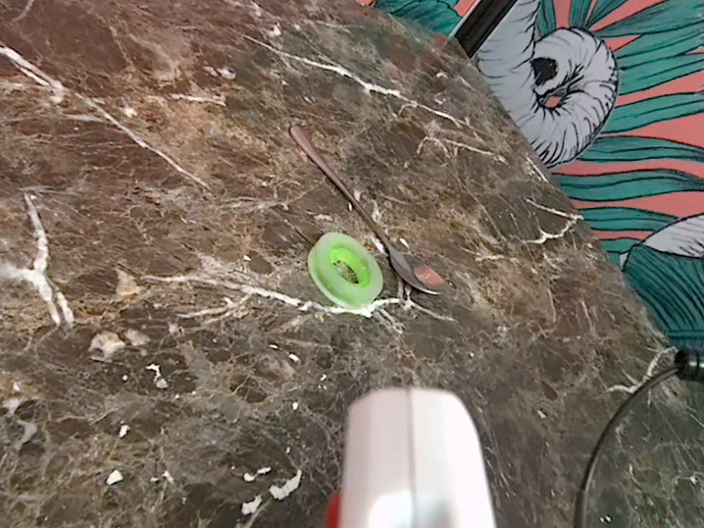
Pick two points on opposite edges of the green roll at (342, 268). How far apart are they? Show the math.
True span ≈ 5.0 cm
Endpoints: (316, 242), (374, 300)
Span in pixels = √((374 - 316)² + (300 - 242)²) = 82 px
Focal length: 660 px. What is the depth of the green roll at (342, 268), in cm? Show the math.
Distance = focal length × true span / span in pixels = 660 × 5.0 / 82 = 40.2 cm
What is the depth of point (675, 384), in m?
0.674
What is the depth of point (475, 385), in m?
0.458
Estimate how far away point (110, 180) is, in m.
0.359
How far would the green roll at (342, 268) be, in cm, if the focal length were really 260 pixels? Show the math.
Distance = focal length × true span / span in pixels = 260 × 5.0 / 82 = 15.9 cm
